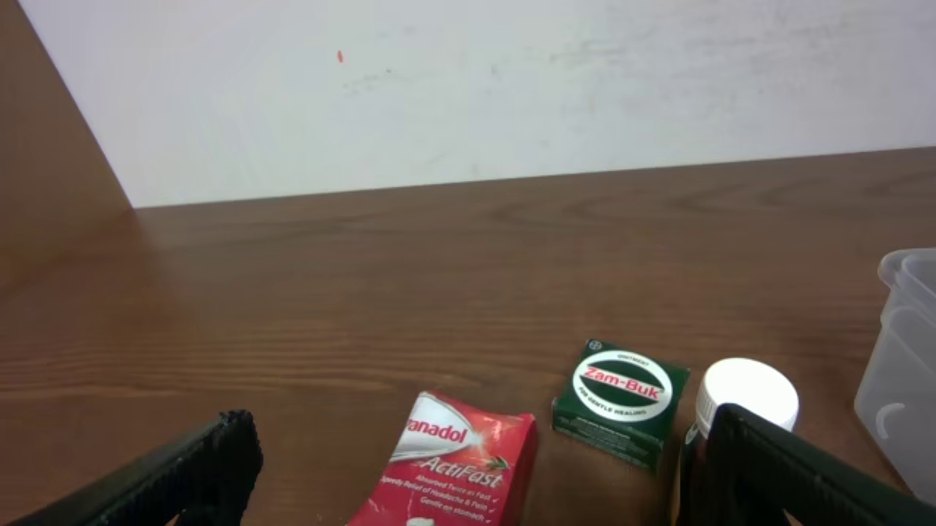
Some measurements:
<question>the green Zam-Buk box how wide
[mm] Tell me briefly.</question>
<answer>Approximately 60 millimetres.</answer>
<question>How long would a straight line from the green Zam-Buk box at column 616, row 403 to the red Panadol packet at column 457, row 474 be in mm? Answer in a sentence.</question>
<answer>I'd say 99 millimetres.</answer>
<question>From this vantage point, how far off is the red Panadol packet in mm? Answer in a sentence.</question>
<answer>The red Panadol packet sits about 229 millimetres away.</answer>
